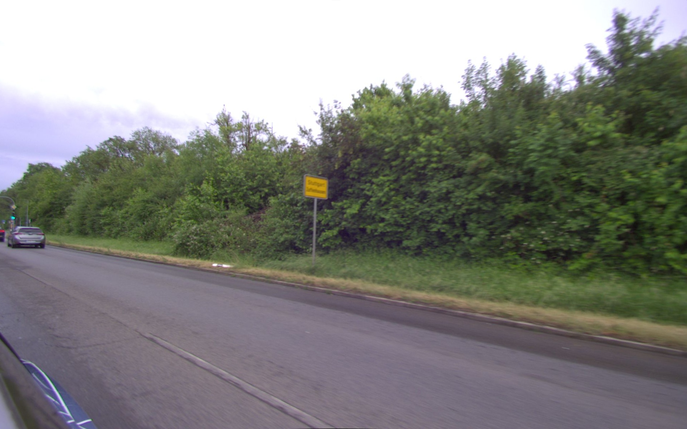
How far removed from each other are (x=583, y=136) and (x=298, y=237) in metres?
9.41

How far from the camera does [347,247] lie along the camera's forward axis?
44.0 ft

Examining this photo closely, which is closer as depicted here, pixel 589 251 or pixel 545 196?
pixel 589 251

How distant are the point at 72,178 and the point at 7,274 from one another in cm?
5137

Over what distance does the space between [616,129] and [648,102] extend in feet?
6.59

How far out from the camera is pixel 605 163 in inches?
337

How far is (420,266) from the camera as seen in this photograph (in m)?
10.3

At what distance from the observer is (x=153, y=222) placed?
981 inches

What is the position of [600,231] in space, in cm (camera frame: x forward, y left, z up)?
(879, -646, -43)

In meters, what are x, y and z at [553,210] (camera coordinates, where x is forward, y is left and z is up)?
(9.78, -5.90, 0.07)

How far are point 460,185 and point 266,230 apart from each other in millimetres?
8271

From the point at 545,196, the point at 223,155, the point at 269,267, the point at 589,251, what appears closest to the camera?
the point at 589,251

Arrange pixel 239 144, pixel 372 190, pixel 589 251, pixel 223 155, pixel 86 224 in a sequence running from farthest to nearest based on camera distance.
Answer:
pixel 86 224 → pixel 239 144 → pixel 223 155 → pixel 372 190 → pixel 589 251

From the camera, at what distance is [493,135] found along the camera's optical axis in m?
10.1

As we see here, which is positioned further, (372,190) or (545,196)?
(372,190)

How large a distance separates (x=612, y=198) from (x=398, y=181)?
5.83 metres

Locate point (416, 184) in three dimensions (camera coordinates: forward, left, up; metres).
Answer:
(12.01, -2.63, 0.94)

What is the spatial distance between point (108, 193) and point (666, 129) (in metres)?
38.2

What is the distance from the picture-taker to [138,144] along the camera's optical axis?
45688 millimetres

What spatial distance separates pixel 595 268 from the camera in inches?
331

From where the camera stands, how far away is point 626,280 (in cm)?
707

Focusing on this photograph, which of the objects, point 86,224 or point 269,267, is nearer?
point 269,267

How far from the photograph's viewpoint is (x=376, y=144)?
1281cm
